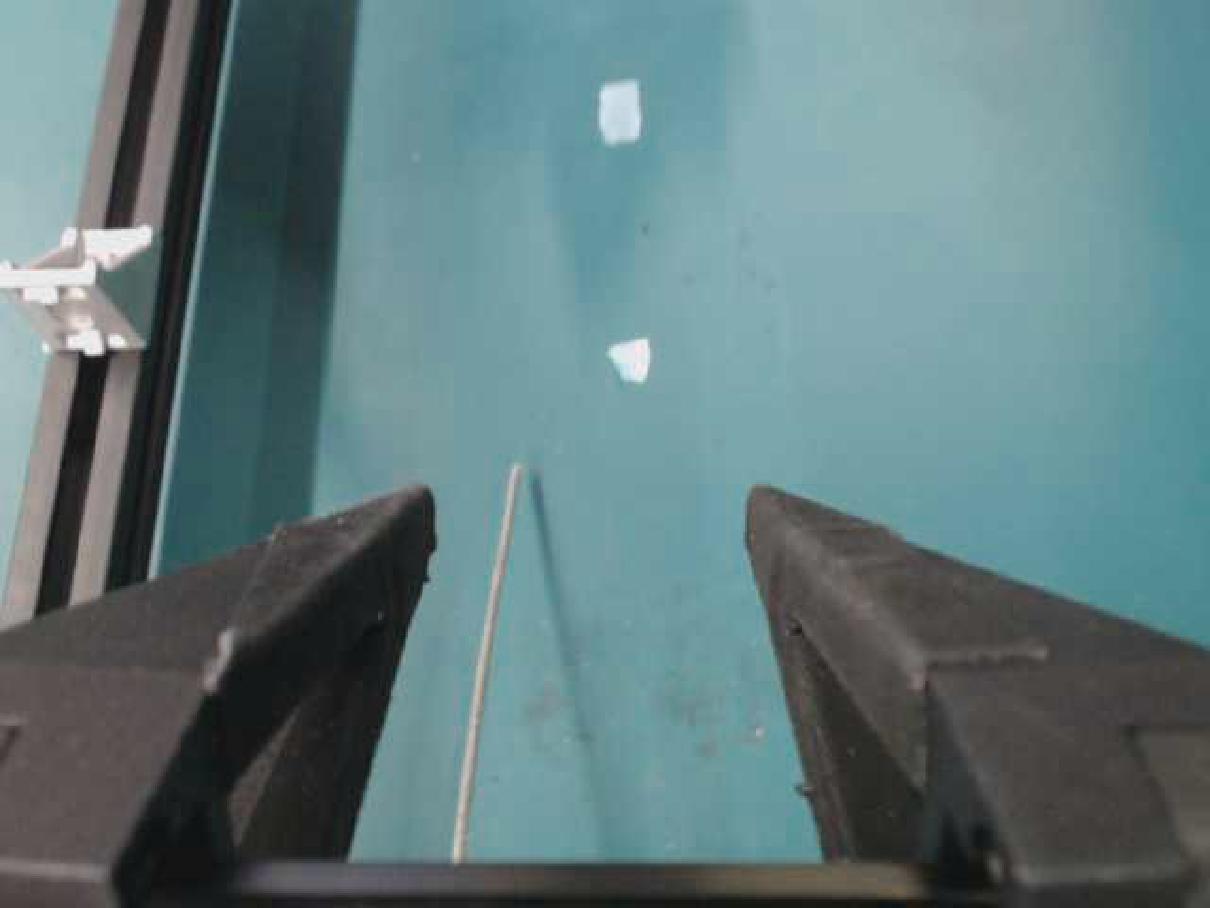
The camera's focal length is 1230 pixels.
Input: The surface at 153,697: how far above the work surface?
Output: 7.7 inches
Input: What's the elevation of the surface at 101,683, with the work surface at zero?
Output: 7.6 inches
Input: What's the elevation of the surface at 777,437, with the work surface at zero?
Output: 0.0 inches
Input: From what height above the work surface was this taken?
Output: 10.3 inches
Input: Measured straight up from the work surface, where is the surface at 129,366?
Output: 1.4 inches
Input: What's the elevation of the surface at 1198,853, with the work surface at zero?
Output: 7.9 inches
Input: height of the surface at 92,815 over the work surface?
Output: 7.9 inches
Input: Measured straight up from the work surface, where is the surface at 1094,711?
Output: 7.6 inches
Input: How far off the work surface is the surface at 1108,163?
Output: 0.0 inches
